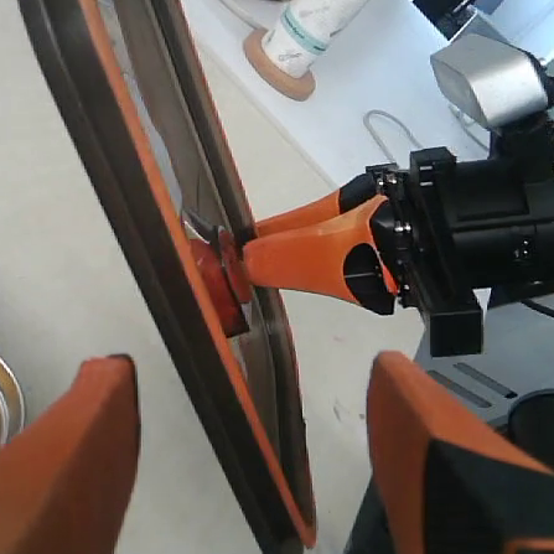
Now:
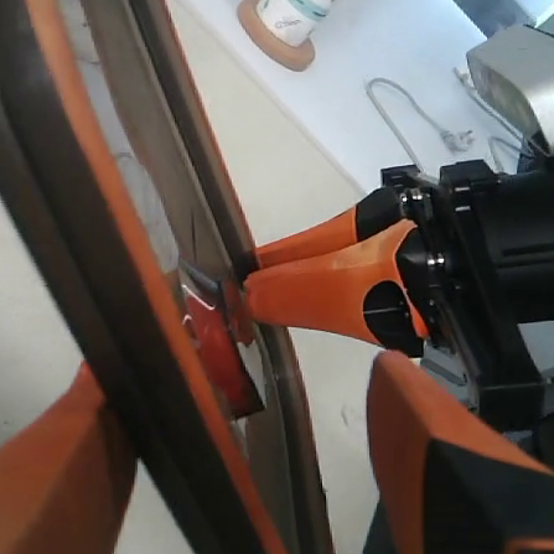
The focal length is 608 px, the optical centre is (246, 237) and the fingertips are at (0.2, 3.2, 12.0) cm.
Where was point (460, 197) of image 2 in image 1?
[424, 175]
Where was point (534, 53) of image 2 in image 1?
[479, 52]
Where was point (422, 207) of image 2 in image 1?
[395, 190]
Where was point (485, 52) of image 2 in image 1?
[442, 54]
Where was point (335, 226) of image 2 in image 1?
[321, 204]
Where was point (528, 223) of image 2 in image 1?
[480, 194]
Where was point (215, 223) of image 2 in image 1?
[216, 189]
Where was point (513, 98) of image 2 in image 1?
[463, 87]
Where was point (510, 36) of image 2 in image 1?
[463, 41]
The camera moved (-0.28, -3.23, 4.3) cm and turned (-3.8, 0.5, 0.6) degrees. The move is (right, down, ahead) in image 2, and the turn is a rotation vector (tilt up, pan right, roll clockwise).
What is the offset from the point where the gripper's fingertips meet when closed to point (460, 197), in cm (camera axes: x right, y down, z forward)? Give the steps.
Match in image 1: (424, 175)
Lens distortion: small
With the camera's turn undone = (424, 175) rotated by (3.8, -0.5, -0.6) degrees = (419, 132)
Parallax in y = 132 - 197 = -65 px
Pixels from centre = 132 - 237 = -105 px
Depth = (focal length * move down - pixels from centre * move ahead) / parallax = (608 * (-3.23) - (-105) * 4.3) / (-65) = (-1963.84 - (-451.5)) / (-65) = -1512.34 / (-65) = 23.3 cm
Right of the camera = (x - centre x) * depth / focal length = (460 - 246) * 23.3 / 608 = 8.2 cm
Down from the camera = (y - centre y) * depth / focal length = (197 - 237) * 23.3 / 608 = -1.5 cm
Offset = (right, down, depth) - fingertips = (8.2, -1.5, 23.3) - (0.2, 3.2, 12.0) = (8.0, -4.7, 11.3) cm
If I closed now, would that point be between the fingertips? no
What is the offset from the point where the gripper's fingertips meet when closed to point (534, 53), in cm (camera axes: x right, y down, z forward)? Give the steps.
Match in image 1: (479, 52)
Lens distortion: small
With the camera's turn undone = (479, 52) rotated by (3.8, -0.5, -0.6) degrees = (476, 5)
Parallax in x = 476 - 534 = -58 px
Pixels from centre = 476 - 246 = 230 px
Depth = (focal length * move right - pixels from centre * move ahead) / parallax = (608 * (-0.28) - 230 * 4.3) / (-58) = (-170.24 - 989) / (-58) = -1159.24 / (-58) = 20.0 cm
Right of the camera ≈ 9.3 cm
Down from the camera ≈ -6.0 cm
Offset = (right, down, depth) - fingertips = (9.3, -6.0, 20.0) - (0.2, 3.2, 12.0) = (9.1, -9.2, 8.0) cm
If I closed now, would that point be between the fingertips? no
